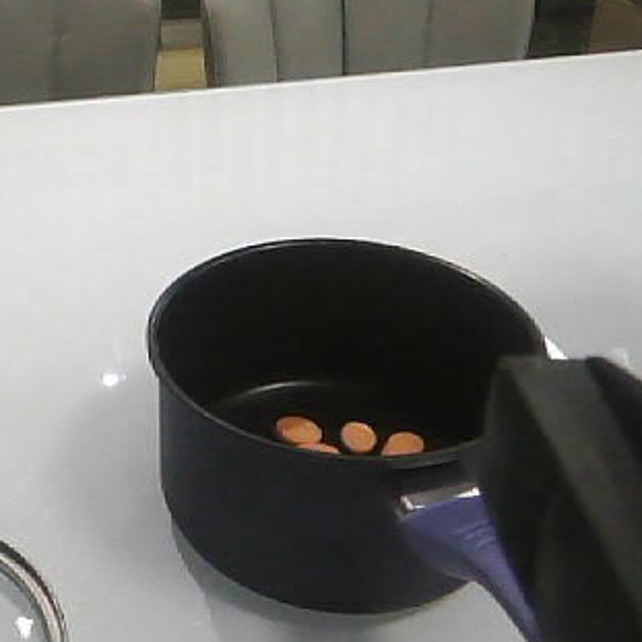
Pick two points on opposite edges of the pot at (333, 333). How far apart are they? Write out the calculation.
Physical size ≈ 17.3 cm
Opposite edges: (334, 610), (352, 243)
Size in the image = √((352 - 334)² + (610 - 243)²) = 367 px
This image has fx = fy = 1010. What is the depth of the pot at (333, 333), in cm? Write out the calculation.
Distance from the camera = focal length · physical size / size in the image = 1010 · 17.3 / 367 = 47.6 cm
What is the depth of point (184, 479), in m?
0.420
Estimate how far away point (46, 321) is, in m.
0.608
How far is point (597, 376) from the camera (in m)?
0.097
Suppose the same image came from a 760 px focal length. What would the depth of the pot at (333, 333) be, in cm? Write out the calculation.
Distance from the camera = focal length · physical size / size in the image = 760 · 17.3 / 367 = 35.8 cm
